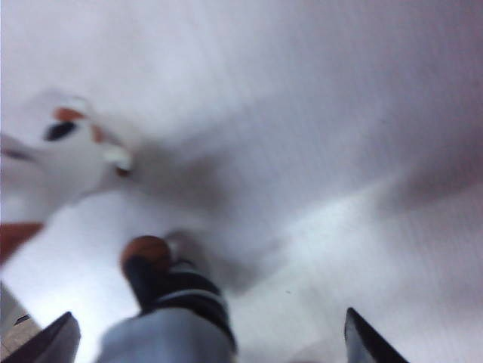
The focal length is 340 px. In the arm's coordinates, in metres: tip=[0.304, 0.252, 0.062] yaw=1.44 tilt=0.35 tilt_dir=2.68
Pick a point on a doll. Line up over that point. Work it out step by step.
Doll: pixel (177, 318)
Going straight down, the gripper lands at: (213, 314)
Offset right in the image ≈ -0.009 m
Offset up in the image ≈ 0.011 m
Image right, in the arm's axes = (cos(yaw), sin(yaw)) = (cos(1.44), sin(1.44)) = (0.130, 0.991)
Image up, in the arm's axes = (-sin(yaw), cos(yaw)) = (-0.991, 0.130)
Move = offset right × image right + offset up × image up = -0.009 × (0.130, 0.991) + 0.011 × (-0.991, 0.130) = (-0.012, -0.007) m
Target = tip + move = (0.304, 0.252) + (-0.012, -0.007) = (0.292, 0.245) m
Length of the move = √((-0.012)² + (-0.007)²) = 0.014 m
Lined up before moving (within 0.02 m)? 0.014 < 0.02, so yes
